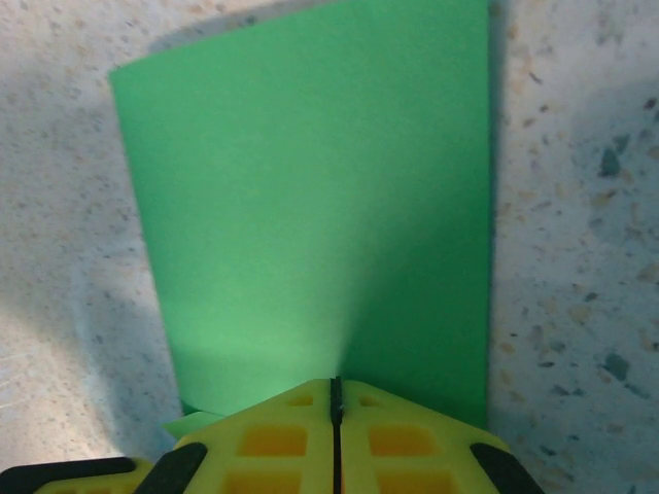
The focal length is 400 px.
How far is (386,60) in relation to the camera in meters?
0.073

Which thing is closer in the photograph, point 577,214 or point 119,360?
point 577,214

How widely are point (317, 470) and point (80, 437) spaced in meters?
0.221

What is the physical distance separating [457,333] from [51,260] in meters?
0.203

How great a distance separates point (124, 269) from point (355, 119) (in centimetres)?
11.7

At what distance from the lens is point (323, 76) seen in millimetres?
82

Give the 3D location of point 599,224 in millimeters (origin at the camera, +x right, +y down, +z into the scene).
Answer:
(41, -4, 61)

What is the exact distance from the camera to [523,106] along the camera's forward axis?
0.210 ft

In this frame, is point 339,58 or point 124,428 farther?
point 124,428

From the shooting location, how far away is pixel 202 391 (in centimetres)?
13.3

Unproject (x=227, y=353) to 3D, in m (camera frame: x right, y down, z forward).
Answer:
(-0.031, 0.031, 0.120)

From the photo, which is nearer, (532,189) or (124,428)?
(532,189)

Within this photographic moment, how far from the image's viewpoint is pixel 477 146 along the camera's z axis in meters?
0.068

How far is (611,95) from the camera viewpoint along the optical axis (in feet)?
0.187

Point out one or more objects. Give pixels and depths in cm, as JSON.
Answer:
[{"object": "paper", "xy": [319, 206], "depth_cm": 8.8}]

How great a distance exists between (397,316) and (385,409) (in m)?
0.018

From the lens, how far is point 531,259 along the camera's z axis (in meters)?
0.067

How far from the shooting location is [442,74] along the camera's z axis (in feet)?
0.224
